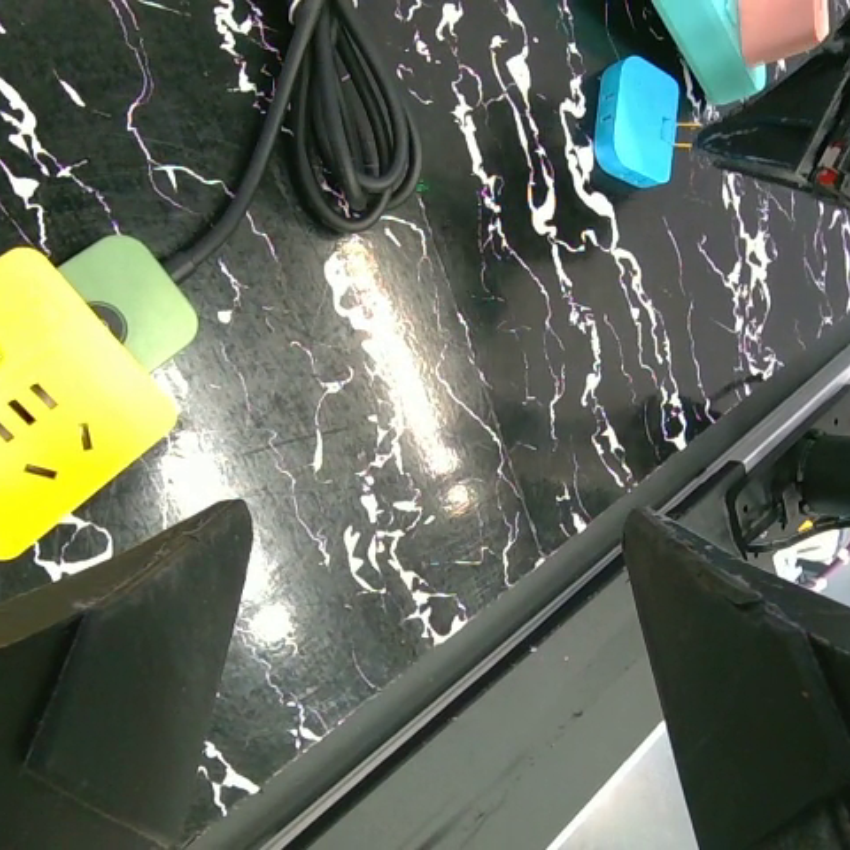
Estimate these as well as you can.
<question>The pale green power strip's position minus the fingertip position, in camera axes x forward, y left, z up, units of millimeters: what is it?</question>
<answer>(92, 107, 65)</answer>
